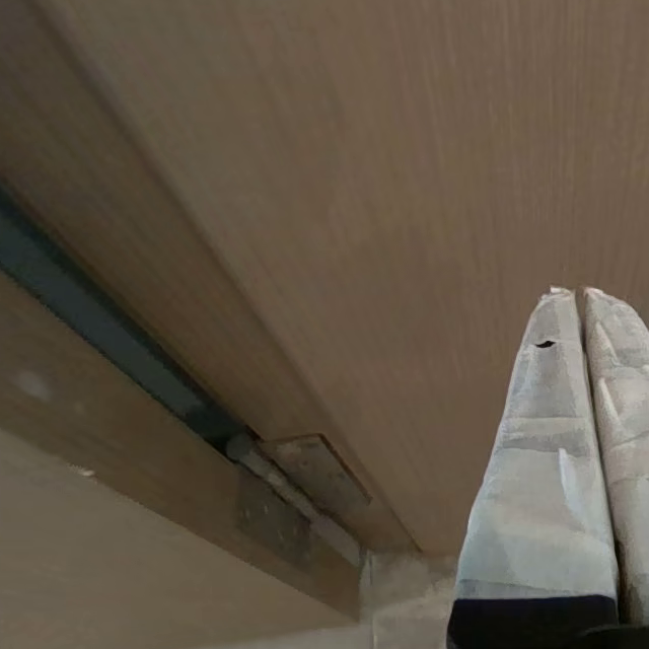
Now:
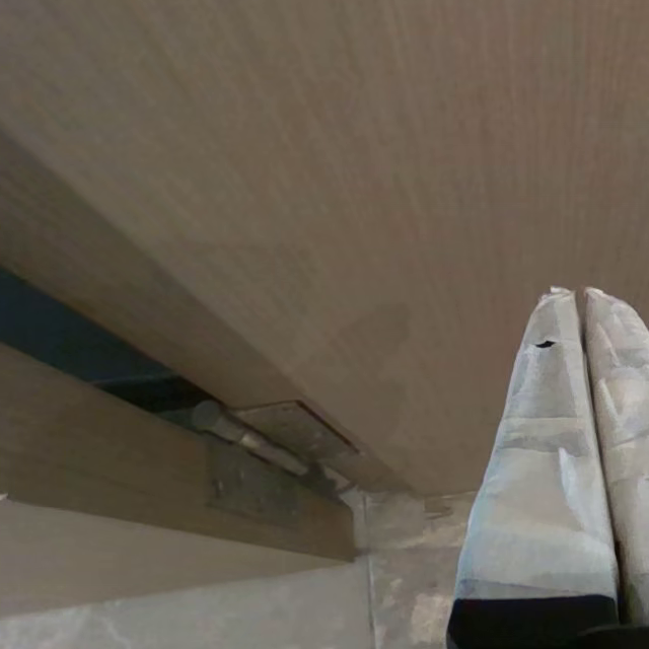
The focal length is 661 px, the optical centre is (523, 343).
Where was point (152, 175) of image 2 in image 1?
[248, 202]
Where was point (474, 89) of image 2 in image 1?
[484, 138]
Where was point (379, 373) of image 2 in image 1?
[398, 400]
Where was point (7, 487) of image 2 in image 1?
[94, 465]
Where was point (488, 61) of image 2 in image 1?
[495, 117]
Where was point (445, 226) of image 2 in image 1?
[460, 251]
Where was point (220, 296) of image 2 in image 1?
[277, 314]
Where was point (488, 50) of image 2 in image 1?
[495, 109]
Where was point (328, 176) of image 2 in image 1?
[375, 205]
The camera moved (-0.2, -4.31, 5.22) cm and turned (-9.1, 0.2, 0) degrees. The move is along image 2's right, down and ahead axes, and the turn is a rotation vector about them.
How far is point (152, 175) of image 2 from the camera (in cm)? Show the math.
Match in image 1: (248, 202)
Lens distortion: small
With the camera's turn undone = (248, 202) rotated by (9.1, -0.2, 0) degrees = (232, 87)
Disparity in y = 87 - 175 = -88 px
Pixels from centre = 87 - 343 = -256 px
Depth = (focal length * move down - pixels from centre * move ahead) / disparity = (661 * (-4.31) - (-256) * 5.22) / (-88) = (-2848.91 - (-1336.32)) / (-88) = -1512.59 / (-88) = 17.2 cm
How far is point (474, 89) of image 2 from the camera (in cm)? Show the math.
Match in image 1: (484, 138)
Lens distortion: small
With the camera's turn undone = (484, 138) rotated by (9.1, -0.2, 0) degrees = (479, 16)
Disparity in y = 16 - 89 = -73 px
Pixels from centre = 16 - 343 = -327 px
Depth = (focal length * move down - pixels from centre * move ahead) / disparity = (661 * (-4.31) - (-327) * 5.22) / (-73) = (-2848.91 - (-1706.94)) / (-73) = -1141.97 / (-73) = 15.6 cm
